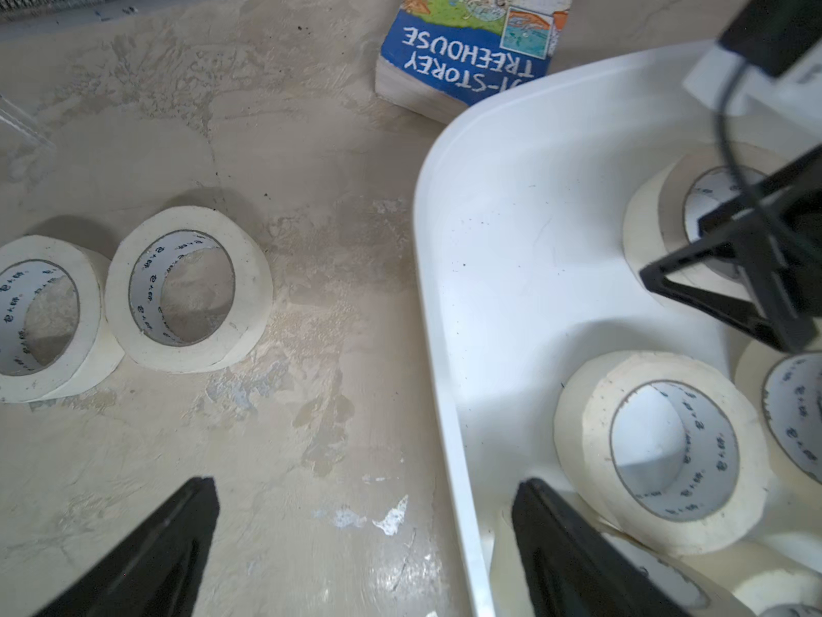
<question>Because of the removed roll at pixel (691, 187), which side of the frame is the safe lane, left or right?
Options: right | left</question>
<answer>left</answer>
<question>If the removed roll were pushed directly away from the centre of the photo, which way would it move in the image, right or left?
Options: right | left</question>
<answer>right</answer>
